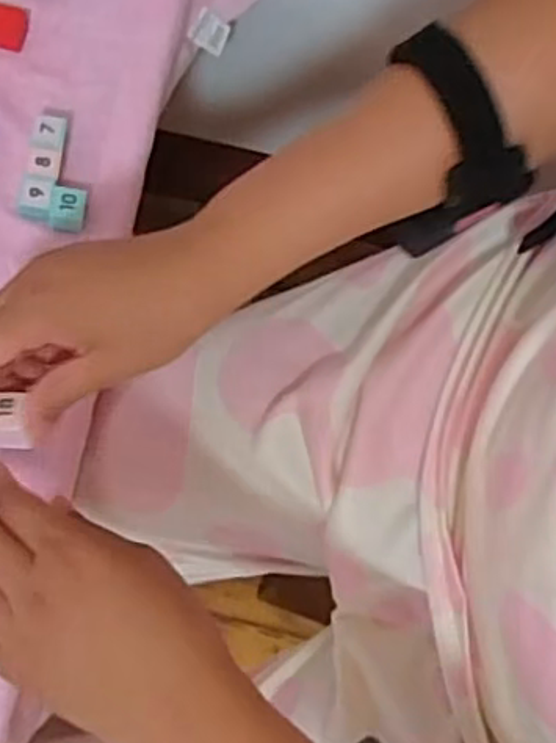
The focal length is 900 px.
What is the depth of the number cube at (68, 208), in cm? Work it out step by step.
Endpoints: (68, 184), (68, 232)
Physical size ≈ 3.0 cm
Size in the image = 232 - 184 = 48 px
Depth = focal length * physical size / size in the image = 900 * 3.0 / 48 = 56.2 cm
